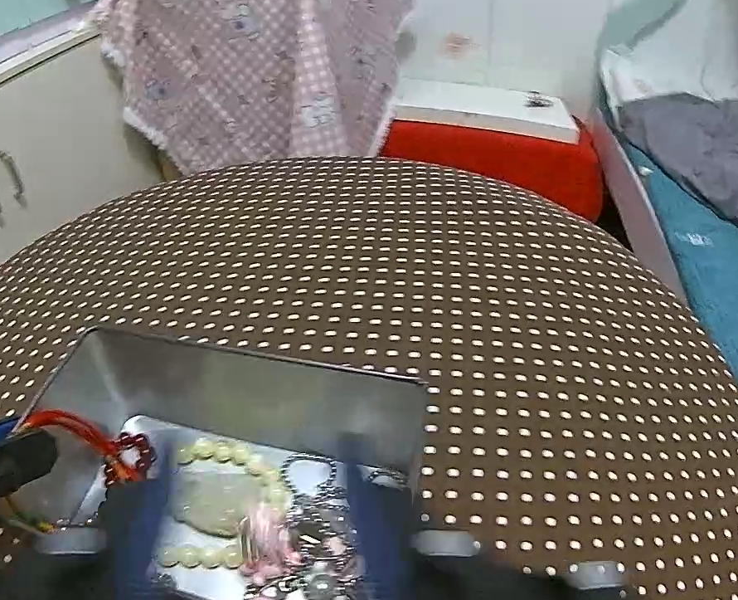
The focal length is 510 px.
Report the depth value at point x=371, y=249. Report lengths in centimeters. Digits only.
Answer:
34.9
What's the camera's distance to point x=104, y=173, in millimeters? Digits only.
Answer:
1020
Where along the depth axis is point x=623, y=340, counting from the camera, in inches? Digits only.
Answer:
11.5
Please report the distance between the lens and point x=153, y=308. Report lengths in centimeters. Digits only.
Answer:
29.9
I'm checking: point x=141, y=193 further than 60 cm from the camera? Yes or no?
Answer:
No
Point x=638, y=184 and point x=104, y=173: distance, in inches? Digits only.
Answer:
49.7
